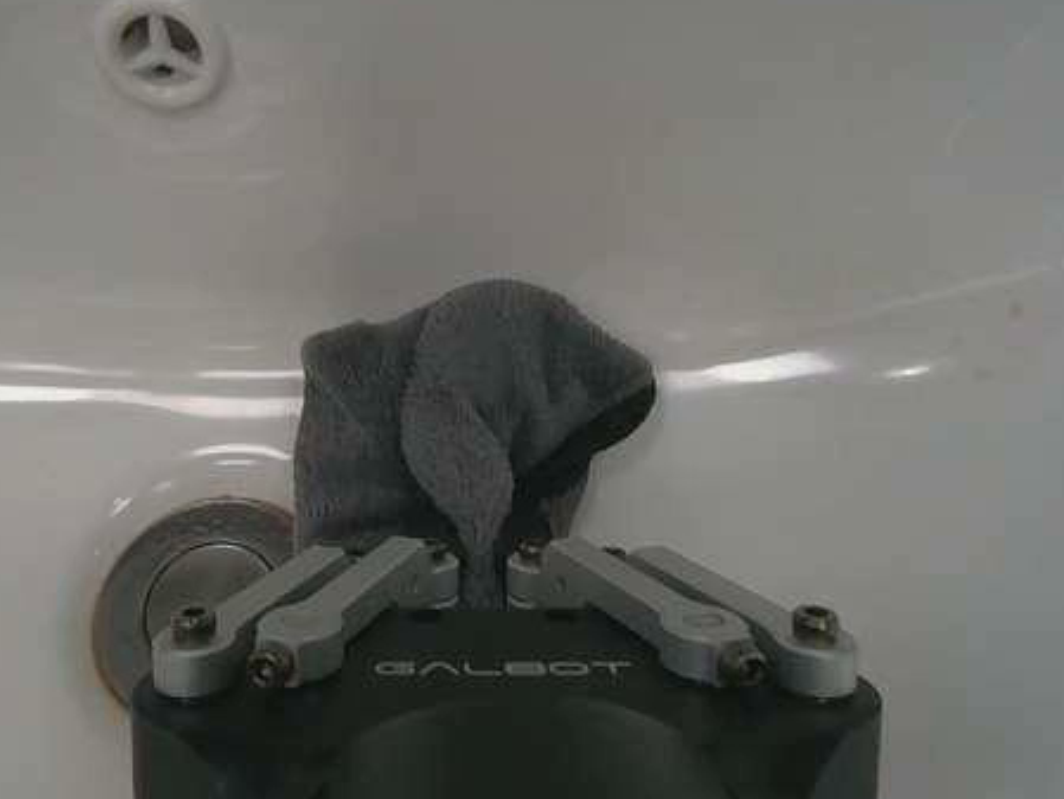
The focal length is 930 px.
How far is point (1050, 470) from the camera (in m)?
0.22
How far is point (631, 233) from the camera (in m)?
0.23
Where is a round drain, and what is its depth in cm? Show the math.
Pixel: (207, 551)
Edge pixels: (96, 653), (263, 502)
Size in the image = √((263 − 96)² + (653 − 502)²) = 225 px
Real size ≈ 5.4 cm
Distance = focal length × real size ÷ size in the image = 930 × 5.4 ÷ 225 = 22.3 cm
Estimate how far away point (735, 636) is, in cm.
11.8
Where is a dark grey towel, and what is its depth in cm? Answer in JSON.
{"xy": [453, 425], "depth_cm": 18.7}
